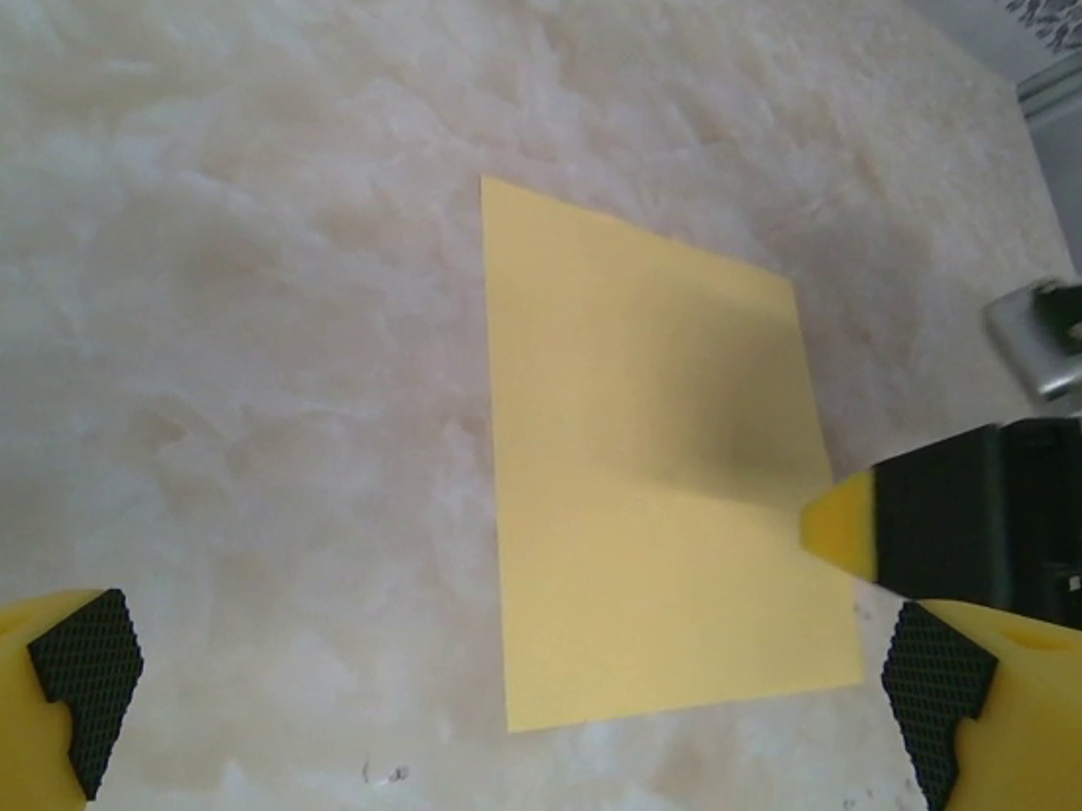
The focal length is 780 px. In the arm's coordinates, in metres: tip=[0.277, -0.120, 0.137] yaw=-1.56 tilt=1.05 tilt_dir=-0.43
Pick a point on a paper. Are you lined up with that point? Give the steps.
Paper: pixel (656, 425)
Spot straight below the gripper: (203, 671)
Offset right in the image ~ 0.157 m
Offset up in the image ~ 0.095 m
Image right, in the arm's axes = (cos(yaw), sin(yaw)) = (cos(-1.56), sin(-1.56)) = (0.011, -1.000)
Image up, in the arm's axes = (-sin(yaw), cos(yaw)) = (1.000, 0.011)
Move = offset right * image right + offset up * image up = 0.157 * (0.011, -1.000) + 0.095 * (1.000, 0.011) = (0.097, -0.156) m
Target = tip + move = (0.277, -0.120) + (0.097, -0.156) = (0.374, -0.276) m
Distance to move = sqrt(0.097**2 + (-0.156)**2) = 0.184 m
Lined up (within 0.02 m)? 0.184 >= 0.02, so no
